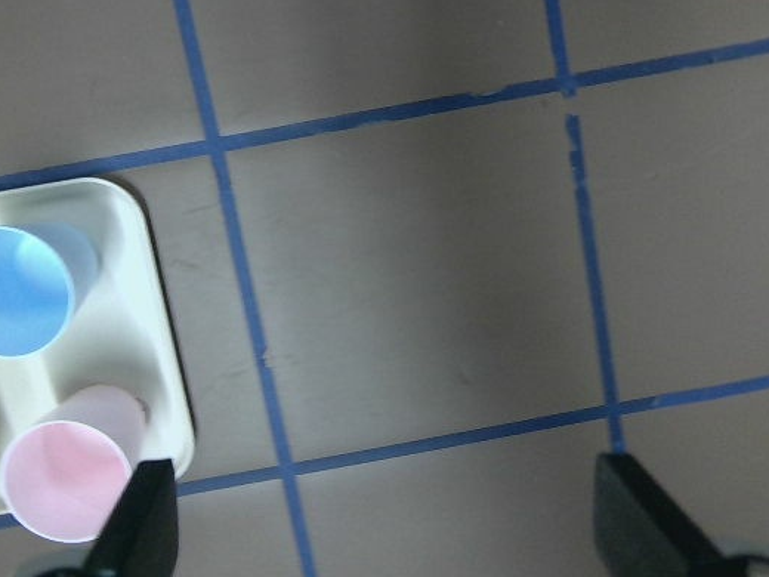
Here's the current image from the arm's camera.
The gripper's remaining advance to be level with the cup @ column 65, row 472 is 0.247m.
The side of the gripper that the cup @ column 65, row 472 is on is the left.
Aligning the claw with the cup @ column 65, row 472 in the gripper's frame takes 0.175m to the left and 0.124m down.
